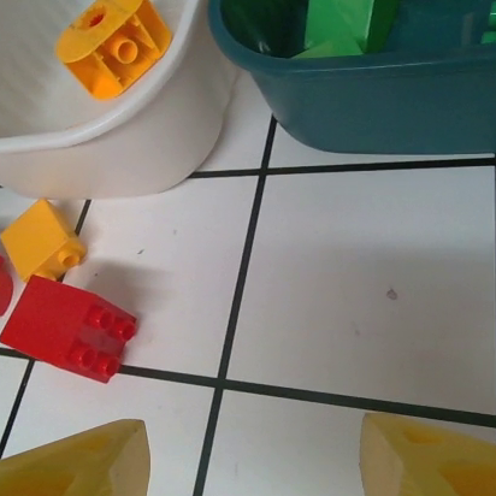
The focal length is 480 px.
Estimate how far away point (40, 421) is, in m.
0.211
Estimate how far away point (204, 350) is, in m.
0.197
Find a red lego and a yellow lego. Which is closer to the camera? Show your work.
Red lego: at (62, 323), depth ≈ 18.9 cm
Yellow lego: at (112, 45), depth ≈ 26.4 cm
Depths: 18.9 < 26.4
Answer: red lego
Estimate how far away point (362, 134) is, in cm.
18.5
